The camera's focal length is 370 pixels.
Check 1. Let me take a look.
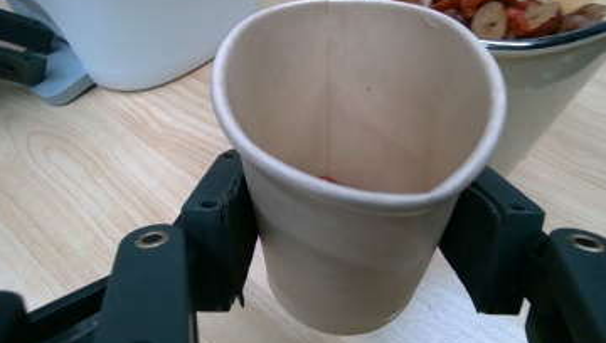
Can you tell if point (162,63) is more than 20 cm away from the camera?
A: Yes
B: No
A: Yes
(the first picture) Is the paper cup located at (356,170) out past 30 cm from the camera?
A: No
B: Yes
A: No
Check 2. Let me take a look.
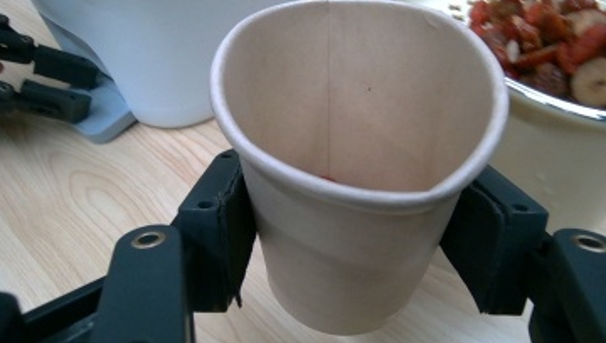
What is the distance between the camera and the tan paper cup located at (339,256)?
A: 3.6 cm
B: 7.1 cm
B: 7.1 cm
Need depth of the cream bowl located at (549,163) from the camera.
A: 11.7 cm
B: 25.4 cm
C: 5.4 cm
A: 11.7 cm
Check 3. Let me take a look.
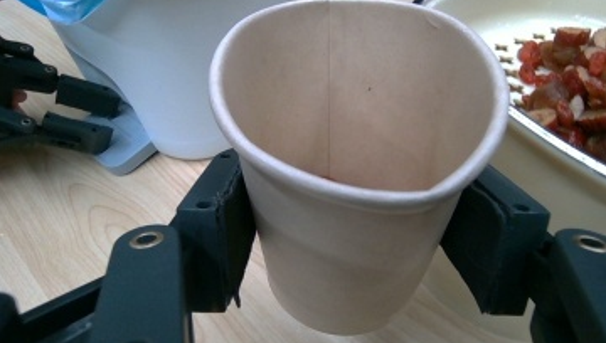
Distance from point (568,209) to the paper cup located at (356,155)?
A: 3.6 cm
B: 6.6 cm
B: 6.6 cm
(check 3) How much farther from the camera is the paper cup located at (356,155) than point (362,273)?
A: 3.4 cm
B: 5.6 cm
B: 5.6 cm
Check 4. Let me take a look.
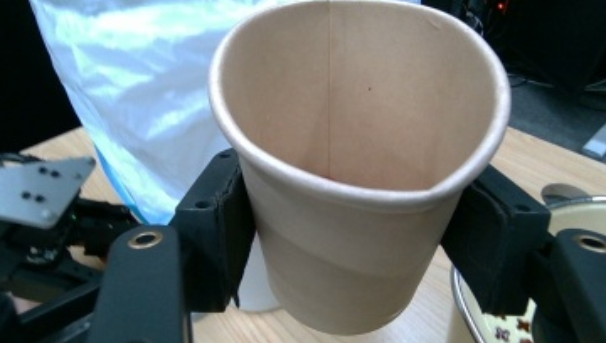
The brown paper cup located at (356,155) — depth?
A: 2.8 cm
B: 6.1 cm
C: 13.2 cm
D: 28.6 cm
C: 13.2 cm
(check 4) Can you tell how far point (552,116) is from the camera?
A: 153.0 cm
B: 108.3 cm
A: 153.0 cm
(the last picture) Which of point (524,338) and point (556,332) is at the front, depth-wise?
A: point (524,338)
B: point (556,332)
B: point (556,332)
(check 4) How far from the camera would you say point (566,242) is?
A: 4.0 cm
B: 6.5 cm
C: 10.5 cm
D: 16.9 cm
B: 6.5 cm
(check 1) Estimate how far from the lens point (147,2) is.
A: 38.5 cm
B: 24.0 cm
B: 24.0 cm
